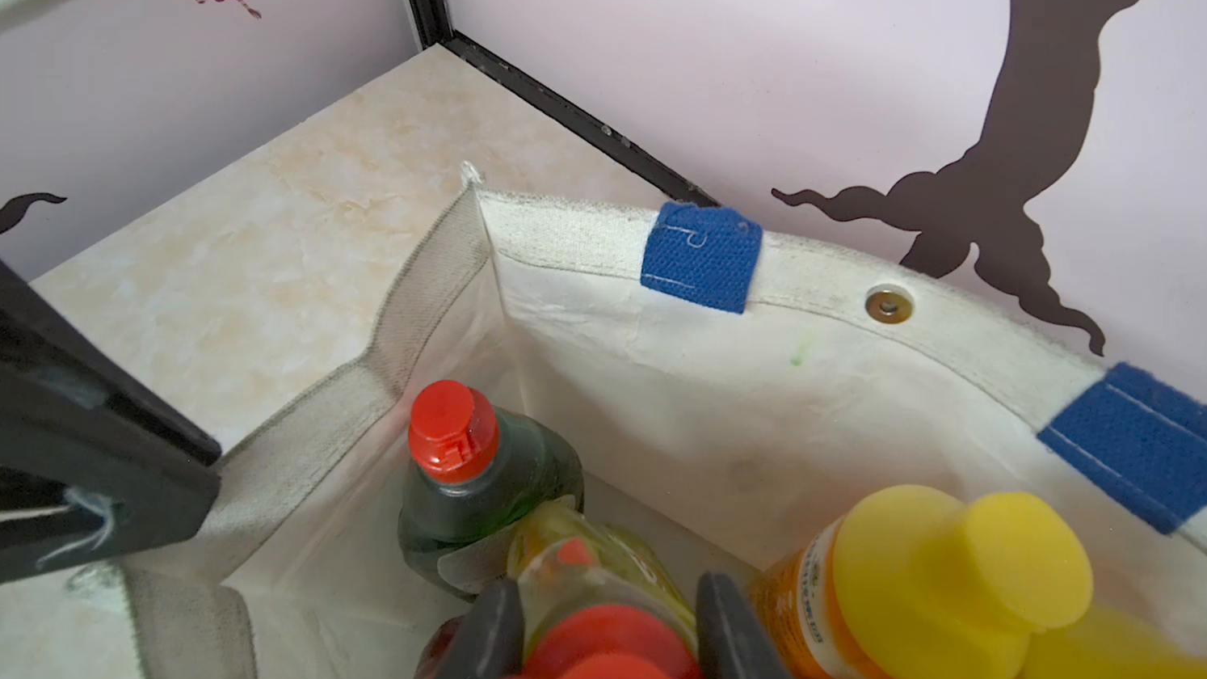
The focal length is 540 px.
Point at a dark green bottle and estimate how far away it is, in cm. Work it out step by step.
Location: (494, 464)
Edge pixels: (432, 582), (519, 415)
Size in the image = sqrt((519 - 432)^2 + (582 - 415)^2) = 188 px
Real size ≈ 7.5 cm
Depth = focal length * real size / size in the image = 540 * 7.5 / 188 = 21.5 cm
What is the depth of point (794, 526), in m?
0.301
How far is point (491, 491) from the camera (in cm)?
20.6
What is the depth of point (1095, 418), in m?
0.164
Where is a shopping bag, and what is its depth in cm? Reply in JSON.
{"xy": [757, 376], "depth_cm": 24.2}
